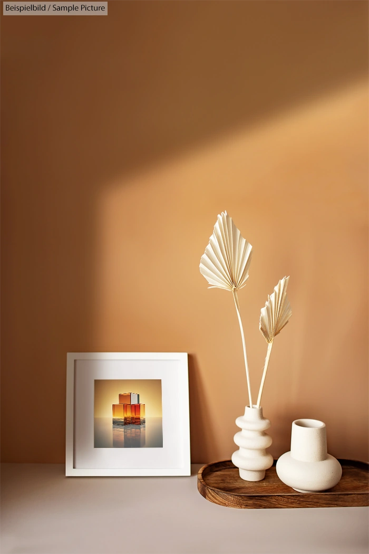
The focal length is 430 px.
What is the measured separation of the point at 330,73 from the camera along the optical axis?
115 centimetres

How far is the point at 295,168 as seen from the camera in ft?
3.81

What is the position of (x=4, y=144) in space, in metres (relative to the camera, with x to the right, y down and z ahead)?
(-0.50, -0.37, 1.18)

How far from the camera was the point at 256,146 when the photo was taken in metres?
1.16

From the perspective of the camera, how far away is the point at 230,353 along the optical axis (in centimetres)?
116

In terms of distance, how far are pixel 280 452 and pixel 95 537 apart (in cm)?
54

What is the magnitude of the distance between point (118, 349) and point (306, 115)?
0.82m

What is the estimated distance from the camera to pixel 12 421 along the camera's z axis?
3.84 feet

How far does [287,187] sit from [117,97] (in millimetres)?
525

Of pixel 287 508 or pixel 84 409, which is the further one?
pixel 84 409

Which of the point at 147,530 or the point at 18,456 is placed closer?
the point at 147,530

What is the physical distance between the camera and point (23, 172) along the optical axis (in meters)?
1.18

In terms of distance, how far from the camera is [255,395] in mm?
1146

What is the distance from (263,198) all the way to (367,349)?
493mm

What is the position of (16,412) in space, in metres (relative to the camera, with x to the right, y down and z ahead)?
(-0.46, 0.37, 1.17)

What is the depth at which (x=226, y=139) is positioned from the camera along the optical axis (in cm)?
117

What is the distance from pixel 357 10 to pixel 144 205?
78 cm

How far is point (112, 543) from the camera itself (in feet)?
2.67

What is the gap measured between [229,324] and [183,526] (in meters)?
0.49

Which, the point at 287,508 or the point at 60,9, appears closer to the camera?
the point at 287,508

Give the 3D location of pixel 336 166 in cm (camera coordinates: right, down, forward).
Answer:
(41, -30, 116)
